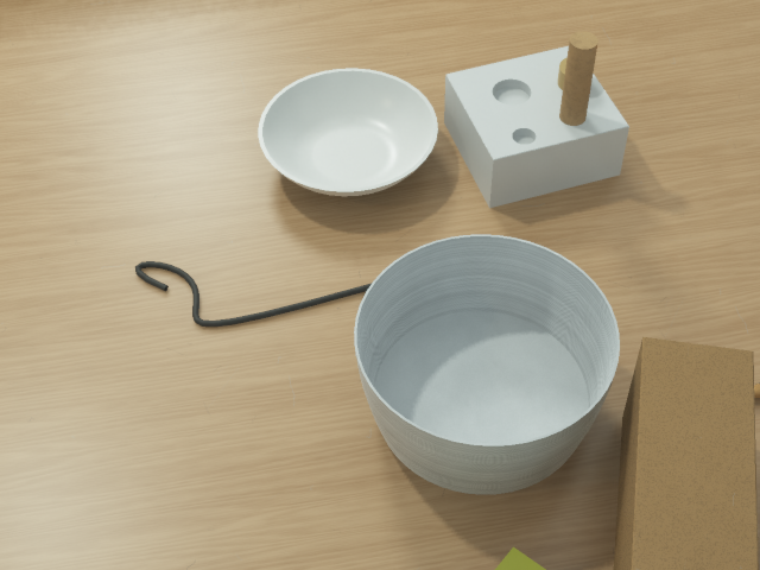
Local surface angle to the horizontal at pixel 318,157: 0 degrees
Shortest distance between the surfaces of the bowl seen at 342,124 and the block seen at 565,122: 14 millimetres
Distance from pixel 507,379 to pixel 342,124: 263 millimetres
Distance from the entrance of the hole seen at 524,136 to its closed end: 7 millimetres
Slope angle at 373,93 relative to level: 50 degrees
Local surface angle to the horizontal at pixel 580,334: 80 degrees
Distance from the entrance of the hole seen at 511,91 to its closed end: 8 millimetres
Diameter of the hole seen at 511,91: 28 millimetres
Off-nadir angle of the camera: 40 degrees
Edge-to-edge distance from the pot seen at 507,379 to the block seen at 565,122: 91 millimetres
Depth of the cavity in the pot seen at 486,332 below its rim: 63 millimetres
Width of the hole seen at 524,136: 17 millimetres
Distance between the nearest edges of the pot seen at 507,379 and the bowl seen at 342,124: 96 millimetres
